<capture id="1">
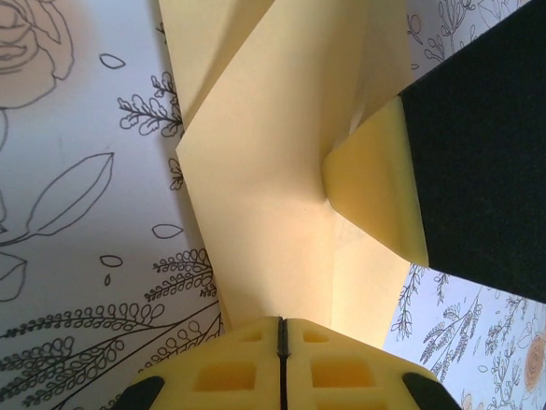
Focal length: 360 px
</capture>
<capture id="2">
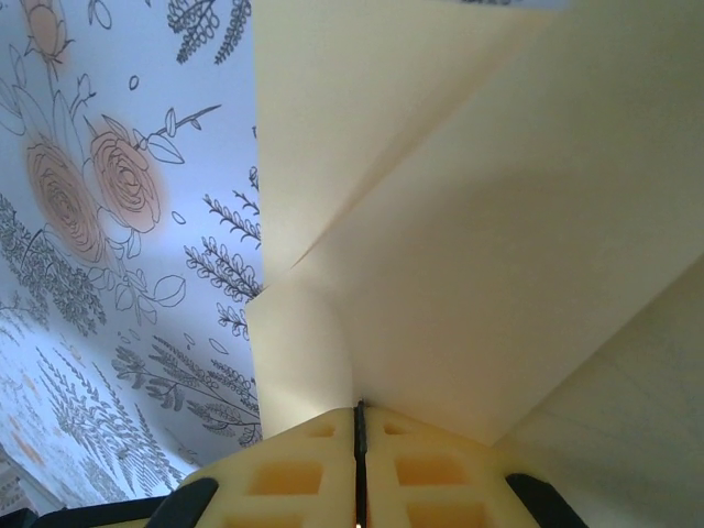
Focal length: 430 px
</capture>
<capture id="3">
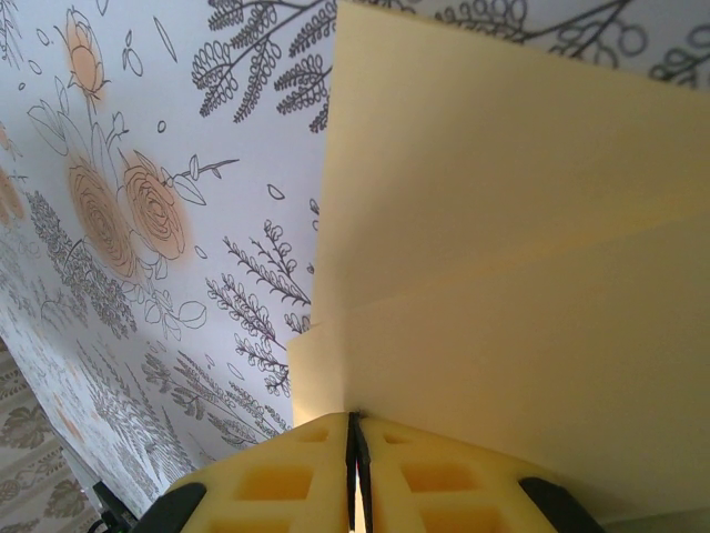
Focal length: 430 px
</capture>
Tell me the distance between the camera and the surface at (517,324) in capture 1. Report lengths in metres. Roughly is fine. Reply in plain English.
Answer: It's about 0.23 m away.
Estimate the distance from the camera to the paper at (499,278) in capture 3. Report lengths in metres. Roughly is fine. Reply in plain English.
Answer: About 0.06 m from the camera.
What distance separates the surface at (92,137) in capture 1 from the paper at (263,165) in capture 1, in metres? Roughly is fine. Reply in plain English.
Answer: It comes to 0.04 m.
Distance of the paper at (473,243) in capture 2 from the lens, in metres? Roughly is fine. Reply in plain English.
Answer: About 0.06 m.
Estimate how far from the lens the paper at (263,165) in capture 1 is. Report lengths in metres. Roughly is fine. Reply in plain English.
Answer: Depth: 0.09 m.
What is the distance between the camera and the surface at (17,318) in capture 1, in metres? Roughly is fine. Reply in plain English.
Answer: Roughly 0.07 m.
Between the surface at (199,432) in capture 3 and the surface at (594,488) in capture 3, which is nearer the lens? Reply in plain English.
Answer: Closer: the surface at (594,488) in capture 3
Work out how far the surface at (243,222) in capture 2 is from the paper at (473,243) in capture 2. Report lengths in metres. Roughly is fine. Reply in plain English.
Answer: Estimated: 0.05 m.
